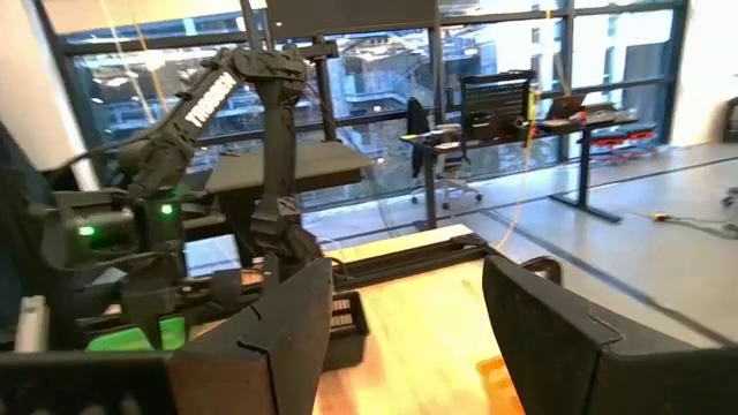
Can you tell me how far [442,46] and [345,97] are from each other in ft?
3.445

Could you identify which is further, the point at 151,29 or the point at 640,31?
the point at 640,31

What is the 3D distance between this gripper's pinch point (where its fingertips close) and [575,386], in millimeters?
52

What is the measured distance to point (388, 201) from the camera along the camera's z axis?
12.903 ft

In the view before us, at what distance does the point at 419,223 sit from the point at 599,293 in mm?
1566

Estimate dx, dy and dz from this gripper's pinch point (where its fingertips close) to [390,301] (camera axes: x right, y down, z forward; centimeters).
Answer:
(1.3, 14.1, 52.4)

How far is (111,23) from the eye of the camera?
9.377 ft

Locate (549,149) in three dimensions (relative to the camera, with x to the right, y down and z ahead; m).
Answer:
(1.985, -0.667, 4.254)

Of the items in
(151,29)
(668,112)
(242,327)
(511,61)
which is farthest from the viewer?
(668,112)

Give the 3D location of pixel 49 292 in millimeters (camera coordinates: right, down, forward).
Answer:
(-485, 126, 545)

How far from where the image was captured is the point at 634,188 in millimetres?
3598

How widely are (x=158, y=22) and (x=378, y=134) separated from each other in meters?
2.060

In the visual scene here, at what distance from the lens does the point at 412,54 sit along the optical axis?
3526 millimetres

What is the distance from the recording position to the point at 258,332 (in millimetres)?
62

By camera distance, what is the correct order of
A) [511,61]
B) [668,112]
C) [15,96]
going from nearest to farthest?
1. [15,96]
2. [511,61]
3. [668,112]

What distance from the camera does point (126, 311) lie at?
0.417 metres

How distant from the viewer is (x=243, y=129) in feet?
10.340

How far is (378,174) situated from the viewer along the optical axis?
149.28 inches

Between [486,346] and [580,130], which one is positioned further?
[580,130]

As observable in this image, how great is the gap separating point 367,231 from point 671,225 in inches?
93.07

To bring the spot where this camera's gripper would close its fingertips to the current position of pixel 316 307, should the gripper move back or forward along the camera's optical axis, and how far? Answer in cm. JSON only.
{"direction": "back", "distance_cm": 2.8}

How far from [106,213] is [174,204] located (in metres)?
0.067

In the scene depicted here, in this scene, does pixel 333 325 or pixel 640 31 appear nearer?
pixel 333 325

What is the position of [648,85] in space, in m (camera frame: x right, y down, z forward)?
(3.251, -1.453, 4.398)

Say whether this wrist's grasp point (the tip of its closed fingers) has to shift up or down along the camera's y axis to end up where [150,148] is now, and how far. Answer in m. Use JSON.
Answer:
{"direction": "up", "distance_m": 0.085}

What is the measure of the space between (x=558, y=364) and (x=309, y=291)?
0.051 meters

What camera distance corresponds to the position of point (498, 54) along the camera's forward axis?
12.284ft
